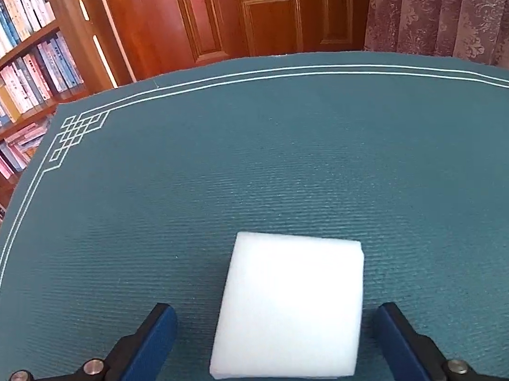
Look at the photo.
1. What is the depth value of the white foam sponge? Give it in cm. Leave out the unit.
9.6
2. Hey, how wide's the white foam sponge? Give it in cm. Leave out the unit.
4.8
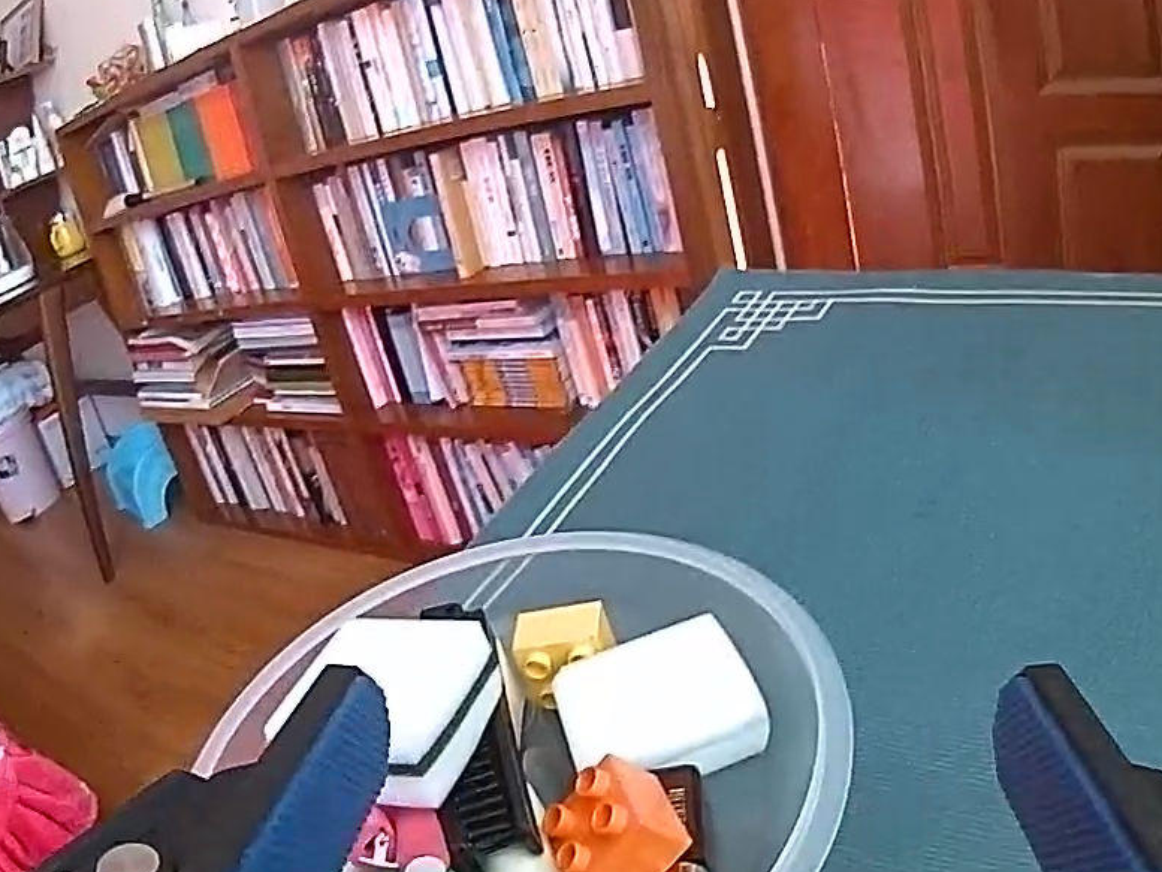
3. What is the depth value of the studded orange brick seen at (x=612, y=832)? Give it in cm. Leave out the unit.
22.3
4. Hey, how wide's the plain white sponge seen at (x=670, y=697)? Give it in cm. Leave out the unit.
6.0
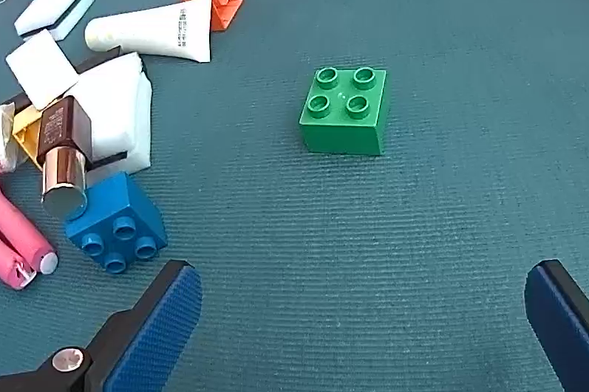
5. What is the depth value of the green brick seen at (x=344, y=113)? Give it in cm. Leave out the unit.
17.7
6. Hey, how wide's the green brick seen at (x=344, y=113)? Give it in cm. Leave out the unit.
3.3
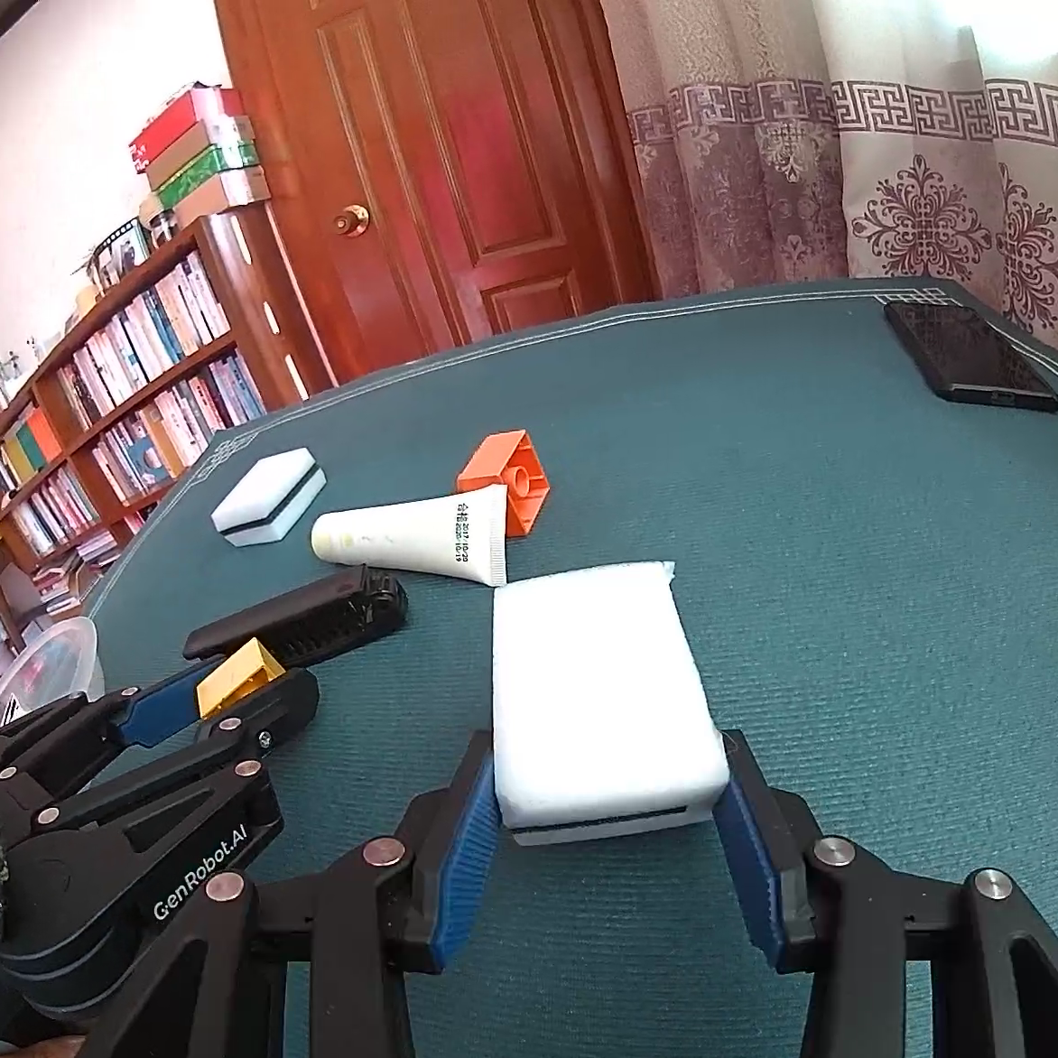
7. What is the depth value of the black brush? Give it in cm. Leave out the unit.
18.5
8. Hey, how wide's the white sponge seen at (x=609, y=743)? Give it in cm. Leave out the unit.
4.3
